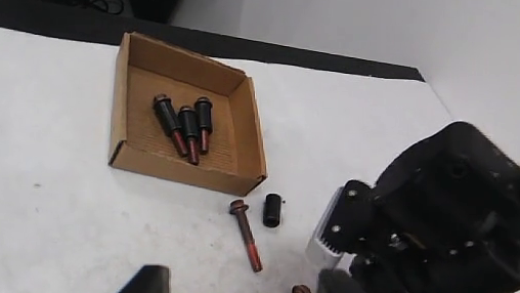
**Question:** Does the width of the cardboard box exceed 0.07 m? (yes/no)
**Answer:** yes

